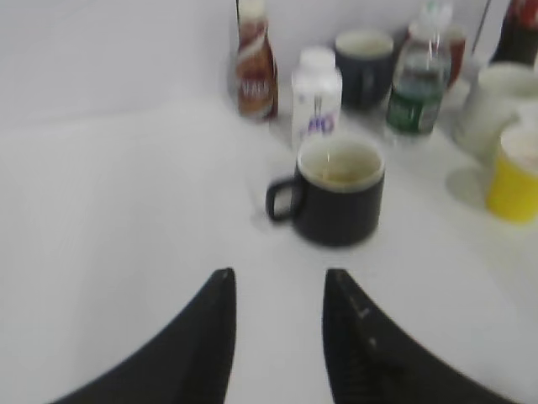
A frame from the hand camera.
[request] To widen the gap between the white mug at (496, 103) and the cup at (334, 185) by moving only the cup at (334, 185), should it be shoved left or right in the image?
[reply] left
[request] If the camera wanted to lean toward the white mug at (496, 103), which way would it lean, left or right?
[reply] right
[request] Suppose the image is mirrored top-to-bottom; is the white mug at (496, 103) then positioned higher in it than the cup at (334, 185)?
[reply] no
